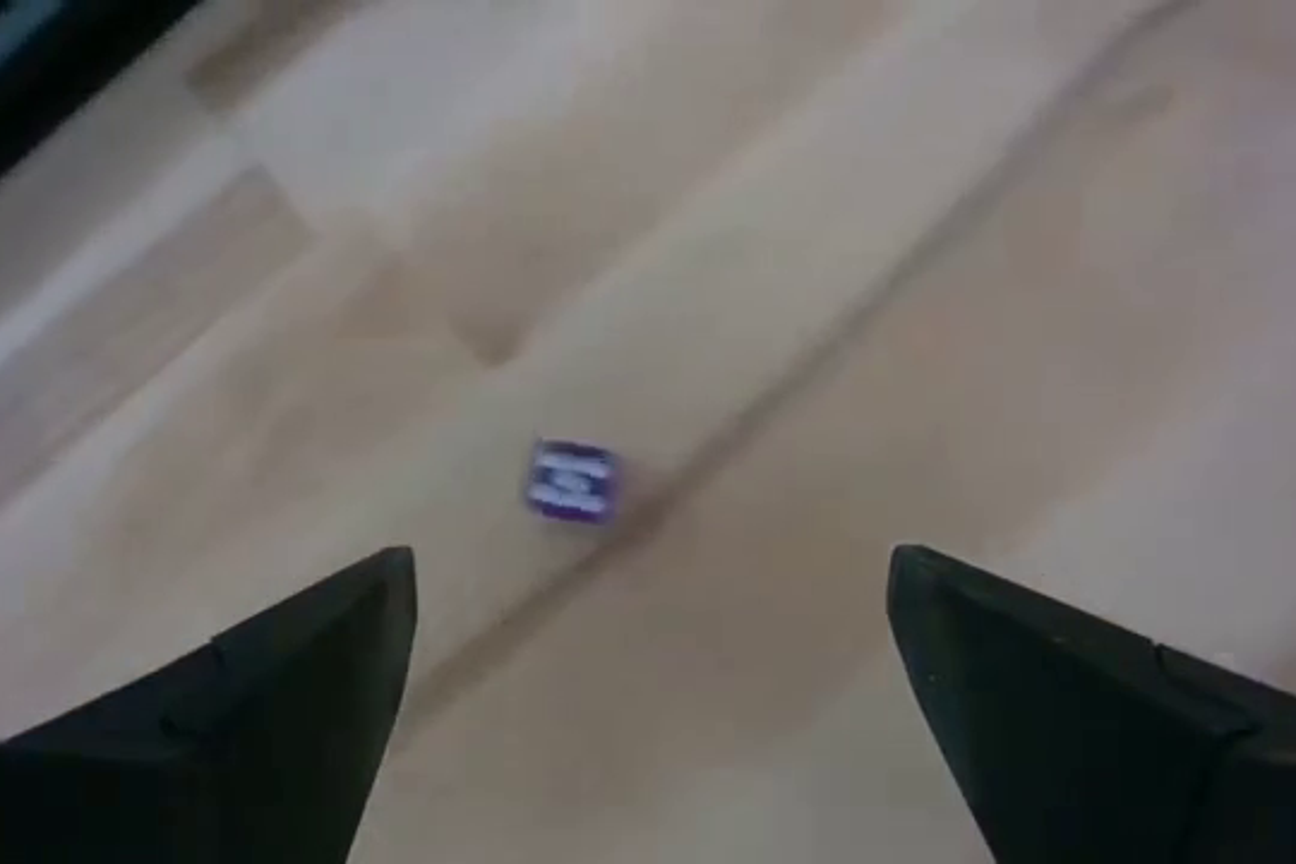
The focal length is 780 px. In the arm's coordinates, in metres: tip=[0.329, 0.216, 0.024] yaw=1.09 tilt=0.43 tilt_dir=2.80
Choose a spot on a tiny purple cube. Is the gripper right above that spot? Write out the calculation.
Tiny purple cube: pixel (572, 481)
Going straight down, the gripper lands at: (654, 556)
Offset right in the image: about -0.014 m
Offset up in the image: about 0.014 m
Image right, in the arm's axes = (cos(yaw), sin(yaw)) = (cos(1.09), sin(1.09)) = (0.462, 0.887)
Image up, in the arm's axes = (-sin(yaw), cos(yaw)) = (-0.887, 0.462)
Move = offset right * image right + offset up * image up = -0.014 * (0.462, 0.887) + 0.014 * (-0.887, 0.462) = (-0.019, -0.006) m
New position = tip + move = (0.329, 0.216) + (-0.019, -0.006) = (0.310, 0.210) m
Distance to move = sqrt((-0.019)^2 + (-0.006)^2) = 0.01992 m
Lined up (within 0.02 m)? 0.01992 < 0.02, so yes
